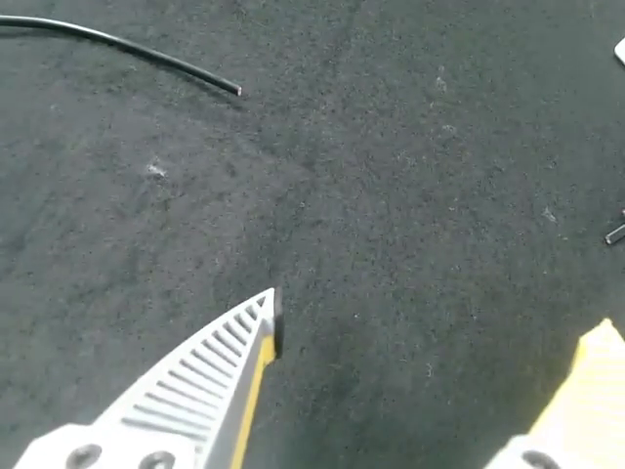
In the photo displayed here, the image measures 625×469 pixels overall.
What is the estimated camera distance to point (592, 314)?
0.19 metres

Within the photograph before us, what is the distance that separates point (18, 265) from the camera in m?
0.17

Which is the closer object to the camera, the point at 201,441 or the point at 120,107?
the point at 201,441

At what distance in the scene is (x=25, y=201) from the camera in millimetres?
180

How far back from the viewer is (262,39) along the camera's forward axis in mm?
235

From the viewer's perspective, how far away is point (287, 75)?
225 millimetres

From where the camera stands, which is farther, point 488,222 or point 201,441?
point 488,222

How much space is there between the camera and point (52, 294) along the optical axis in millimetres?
165

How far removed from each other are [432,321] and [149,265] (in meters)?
0.11

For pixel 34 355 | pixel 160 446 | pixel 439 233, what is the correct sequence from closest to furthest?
pixel 160 446 → pixel 34 355 → pixel 439 233

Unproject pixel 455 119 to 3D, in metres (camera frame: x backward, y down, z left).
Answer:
(-0.225, -0.056, -0.077)

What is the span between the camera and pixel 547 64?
25.1 cm

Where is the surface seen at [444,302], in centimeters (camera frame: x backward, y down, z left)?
(-18.2, 3.0, -5.8)

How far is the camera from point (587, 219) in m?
0.21

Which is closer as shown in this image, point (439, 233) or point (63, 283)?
point (63, 283)

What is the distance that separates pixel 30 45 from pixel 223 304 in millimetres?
162

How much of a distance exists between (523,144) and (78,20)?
9.22 inches

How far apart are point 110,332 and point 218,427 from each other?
96mm

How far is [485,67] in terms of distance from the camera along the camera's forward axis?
0.24 m

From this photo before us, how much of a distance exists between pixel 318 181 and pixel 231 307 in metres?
0.07

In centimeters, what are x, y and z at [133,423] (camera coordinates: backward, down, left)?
(-8.1, 3.5, 3.1)

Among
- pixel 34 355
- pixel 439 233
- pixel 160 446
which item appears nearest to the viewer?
pixel 160 446

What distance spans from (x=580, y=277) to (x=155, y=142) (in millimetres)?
196
